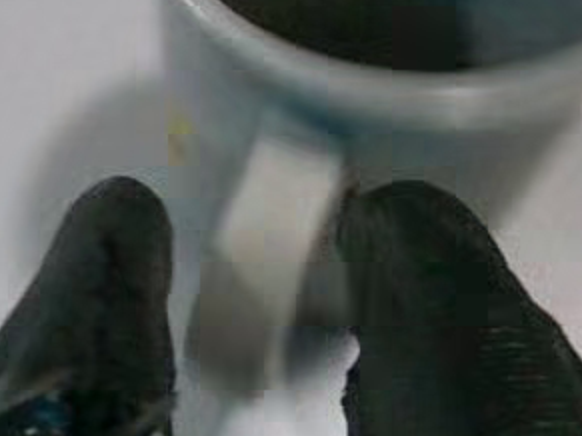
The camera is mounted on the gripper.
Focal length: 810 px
(1) Along the viewing direction, how far away is the point at (111, 325)?
Solution: The picture puts the point at (111, 325) at a depth of 0.069 m.
(2) What is the depth value of the point at (165, 325)?
Solution: As far as I can tell, the point at (165, 325) is 0.075 m from the camera.
(3) How far away from the viewer does the point at (491, 305) sit?
Solution: In this image, the depth of the point at (491, 305) is roughly 0.074 m.
